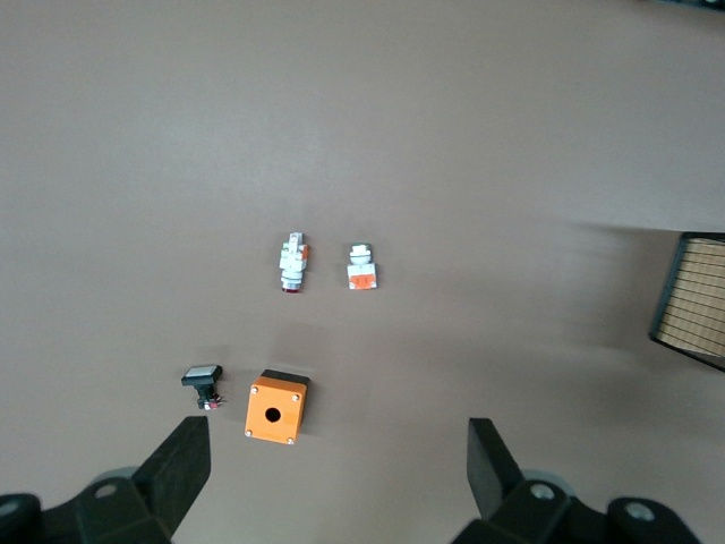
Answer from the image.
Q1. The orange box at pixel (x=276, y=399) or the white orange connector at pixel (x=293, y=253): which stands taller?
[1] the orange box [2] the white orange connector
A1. [1] the orange box

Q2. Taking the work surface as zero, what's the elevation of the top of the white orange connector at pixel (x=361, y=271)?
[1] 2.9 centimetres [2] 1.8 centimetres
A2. [1] 2.9 centimetres

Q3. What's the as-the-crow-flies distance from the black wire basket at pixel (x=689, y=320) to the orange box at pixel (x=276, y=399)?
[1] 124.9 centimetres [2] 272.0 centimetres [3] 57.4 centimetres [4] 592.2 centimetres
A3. [3] 57.4 centimetres

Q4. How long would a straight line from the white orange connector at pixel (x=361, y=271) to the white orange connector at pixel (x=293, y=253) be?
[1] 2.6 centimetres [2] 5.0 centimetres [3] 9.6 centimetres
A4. [3] 9.6 centimetres

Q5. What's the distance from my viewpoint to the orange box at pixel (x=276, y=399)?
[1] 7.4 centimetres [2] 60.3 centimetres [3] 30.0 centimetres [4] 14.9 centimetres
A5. [2] 60.3 centimetres

